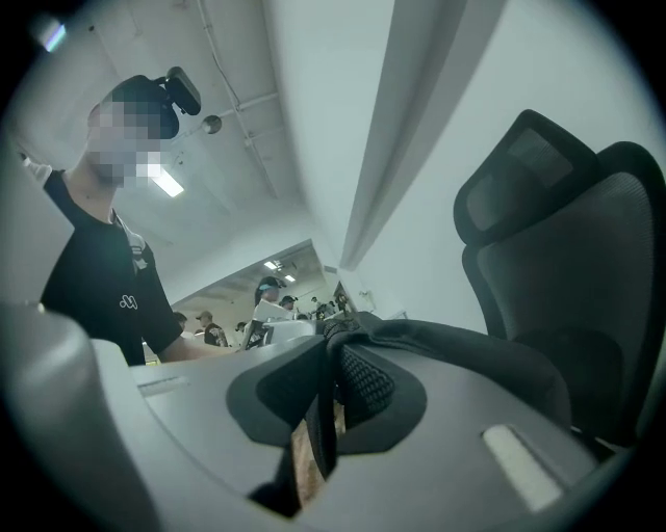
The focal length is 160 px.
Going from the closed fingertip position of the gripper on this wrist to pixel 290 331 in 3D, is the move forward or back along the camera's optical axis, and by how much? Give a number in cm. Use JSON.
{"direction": "forward", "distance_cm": 3.7}

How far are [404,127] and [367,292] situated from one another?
181.7cm

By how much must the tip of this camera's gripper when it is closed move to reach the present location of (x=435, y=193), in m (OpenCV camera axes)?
(0.384, -0.310, 0.389)

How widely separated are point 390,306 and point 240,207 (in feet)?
9.800

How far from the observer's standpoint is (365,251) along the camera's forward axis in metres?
1.486

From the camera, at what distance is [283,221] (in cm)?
264.6

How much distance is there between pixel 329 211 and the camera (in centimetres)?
142.4

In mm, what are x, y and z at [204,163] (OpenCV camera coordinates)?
(-1754, -1351, 1560)

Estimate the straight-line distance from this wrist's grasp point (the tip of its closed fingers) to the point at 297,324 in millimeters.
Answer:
46

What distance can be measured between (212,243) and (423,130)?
333.5 centimetres

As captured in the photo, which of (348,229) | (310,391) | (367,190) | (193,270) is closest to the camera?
(310,391)

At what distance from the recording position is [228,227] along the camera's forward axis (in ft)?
8.566

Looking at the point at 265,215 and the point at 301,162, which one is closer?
the point at 301,162

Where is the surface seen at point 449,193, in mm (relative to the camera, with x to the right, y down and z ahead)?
(393, -236, 440)

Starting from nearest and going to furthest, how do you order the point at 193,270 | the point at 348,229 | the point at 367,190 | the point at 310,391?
the point at 310,391, the point at 367,190, the point at 348,229, the point at 193,270

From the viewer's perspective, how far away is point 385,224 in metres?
0.944

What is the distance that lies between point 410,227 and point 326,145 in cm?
67.7

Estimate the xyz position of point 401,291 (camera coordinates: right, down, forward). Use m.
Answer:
(0.507, 0.216, 1.119)

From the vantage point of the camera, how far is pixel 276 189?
256.6 cm

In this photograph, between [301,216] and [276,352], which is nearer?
[276,352]

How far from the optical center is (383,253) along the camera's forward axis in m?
1.140

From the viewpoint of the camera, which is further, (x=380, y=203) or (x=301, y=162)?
(x=301, y=162)

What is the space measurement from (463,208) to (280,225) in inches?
104.94

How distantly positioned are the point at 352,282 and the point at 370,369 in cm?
216.9

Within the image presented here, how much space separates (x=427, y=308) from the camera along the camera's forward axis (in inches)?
33.84

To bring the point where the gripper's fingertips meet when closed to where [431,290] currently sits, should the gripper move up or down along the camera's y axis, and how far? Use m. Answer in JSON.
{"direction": "down", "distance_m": 0.096}

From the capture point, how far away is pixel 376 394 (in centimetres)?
6.4
